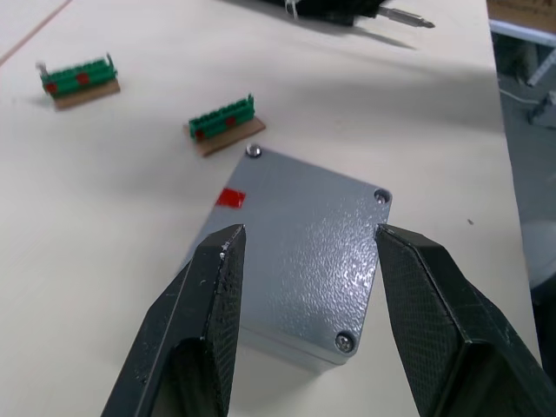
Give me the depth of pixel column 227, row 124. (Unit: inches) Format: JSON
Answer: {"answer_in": 9.1}
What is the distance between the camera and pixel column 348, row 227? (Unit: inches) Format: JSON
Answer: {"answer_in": 5.7}
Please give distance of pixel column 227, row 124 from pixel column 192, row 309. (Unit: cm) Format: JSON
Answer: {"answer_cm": 18.6}
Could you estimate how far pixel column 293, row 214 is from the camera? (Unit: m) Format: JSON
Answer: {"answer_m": 0.146}
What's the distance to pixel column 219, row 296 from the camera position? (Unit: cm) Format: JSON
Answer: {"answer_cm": 6.7}
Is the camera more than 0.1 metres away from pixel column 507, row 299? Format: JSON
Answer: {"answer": true}
